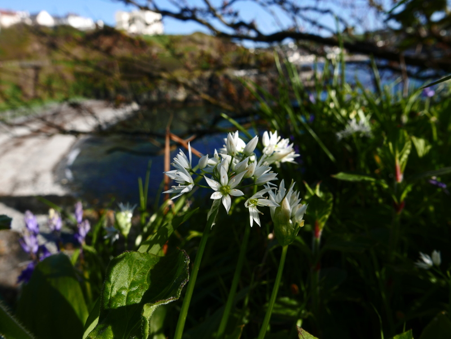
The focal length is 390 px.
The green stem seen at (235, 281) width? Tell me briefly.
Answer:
About 0.4 cm.
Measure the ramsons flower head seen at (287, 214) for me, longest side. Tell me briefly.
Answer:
Around 3.3 cm, longest side.
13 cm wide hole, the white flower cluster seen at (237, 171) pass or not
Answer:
yes
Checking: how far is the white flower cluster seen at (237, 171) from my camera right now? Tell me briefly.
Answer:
About 21.2 cm from the camera.
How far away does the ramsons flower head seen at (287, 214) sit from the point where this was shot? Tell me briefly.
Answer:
Roughly 19.9 cm from the viewpoint.
